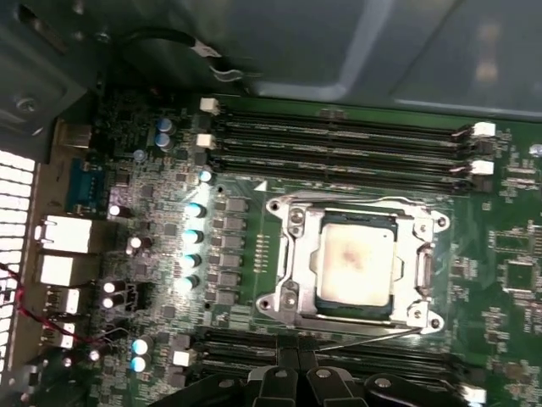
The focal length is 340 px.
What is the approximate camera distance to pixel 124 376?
187mm

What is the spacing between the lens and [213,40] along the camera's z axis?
15.2cm

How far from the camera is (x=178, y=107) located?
0.199 meters

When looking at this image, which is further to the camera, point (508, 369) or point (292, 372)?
point (508, 369)

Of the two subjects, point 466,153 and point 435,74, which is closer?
point 435,74

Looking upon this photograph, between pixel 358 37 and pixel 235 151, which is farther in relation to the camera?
pixel 235 151

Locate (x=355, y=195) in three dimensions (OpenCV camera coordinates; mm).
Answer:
(48, -7, 189)

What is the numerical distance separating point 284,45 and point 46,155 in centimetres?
12.8

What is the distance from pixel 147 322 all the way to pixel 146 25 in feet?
0.496

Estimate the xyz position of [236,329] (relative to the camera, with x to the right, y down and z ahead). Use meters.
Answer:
(-0.019, 0.068, 0.187)

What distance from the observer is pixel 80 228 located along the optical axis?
165mm

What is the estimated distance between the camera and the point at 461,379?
0.170 metres

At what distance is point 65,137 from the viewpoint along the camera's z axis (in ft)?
0.567

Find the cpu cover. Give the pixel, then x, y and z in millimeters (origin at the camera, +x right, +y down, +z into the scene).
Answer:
(296, 233), at (14, 14, 187)

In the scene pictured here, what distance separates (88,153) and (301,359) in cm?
16.4

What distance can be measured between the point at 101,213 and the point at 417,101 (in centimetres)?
19.1

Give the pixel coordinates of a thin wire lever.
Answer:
(381, 337)

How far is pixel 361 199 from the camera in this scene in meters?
0.189

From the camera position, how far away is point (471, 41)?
0.129 meters
